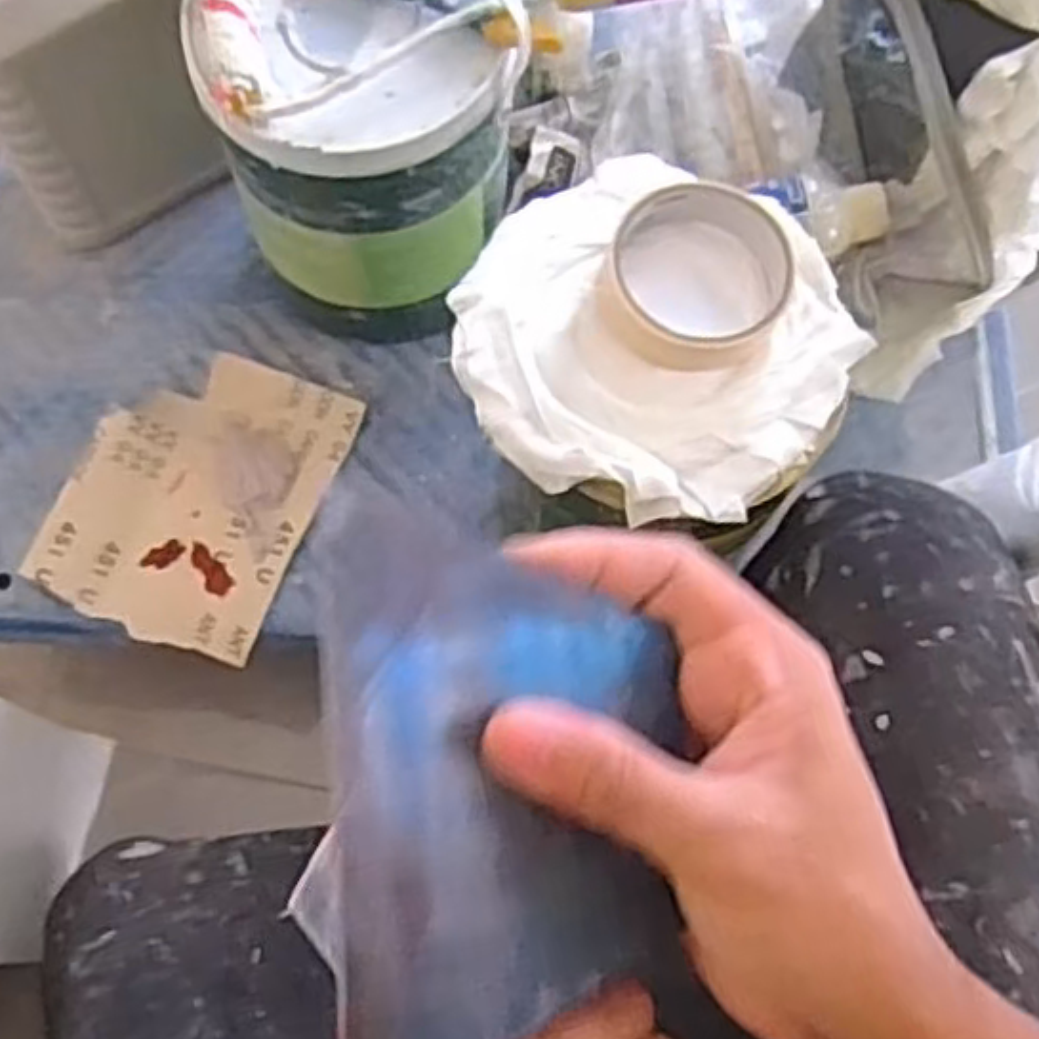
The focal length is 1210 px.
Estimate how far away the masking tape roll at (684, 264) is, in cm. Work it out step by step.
Edge pixels: (598, 277), (795, 277)
Real size ≈ 8.9 cm
Size in pixels = 795 − 598 = 197 px
Depth = focal length × real size / size in pixels = 1210 × 8.9 / 197 = 54.7 cm
